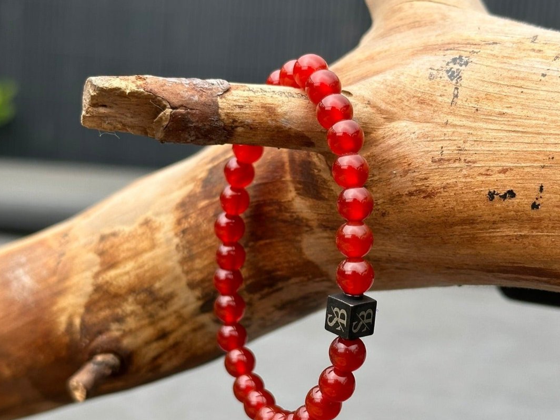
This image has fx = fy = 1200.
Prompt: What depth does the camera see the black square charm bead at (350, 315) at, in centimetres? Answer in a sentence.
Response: The camera is 19.8 cm from the black square charm bead at (350, 315).

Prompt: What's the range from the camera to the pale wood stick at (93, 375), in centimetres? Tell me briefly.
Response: Roughly 23.6 cm from the viewpoint.

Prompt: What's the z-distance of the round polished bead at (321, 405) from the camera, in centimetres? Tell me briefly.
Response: Depth: 20.8 cm.

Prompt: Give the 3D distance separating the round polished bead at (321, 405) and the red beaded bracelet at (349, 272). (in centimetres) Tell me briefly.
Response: Roughly 2.5 cm in a straight line.

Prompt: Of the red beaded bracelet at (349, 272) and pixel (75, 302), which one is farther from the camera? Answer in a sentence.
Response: My answer is pixel (75, 302).

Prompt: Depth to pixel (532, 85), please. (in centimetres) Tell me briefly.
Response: 19.6 cm or so.

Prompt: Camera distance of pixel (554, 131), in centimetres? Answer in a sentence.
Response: Its depth is about 19.0 cm.

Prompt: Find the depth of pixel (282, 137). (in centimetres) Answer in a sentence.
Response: It's roughly 19.8 cm from the lens.

